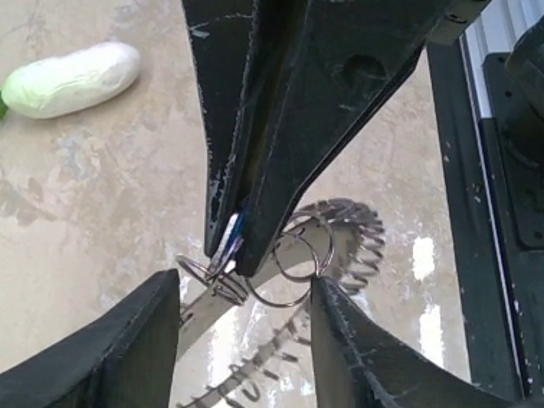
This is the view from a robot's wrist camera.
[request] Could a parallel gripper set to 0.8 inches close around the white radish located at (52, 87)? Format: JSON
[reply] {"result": false}
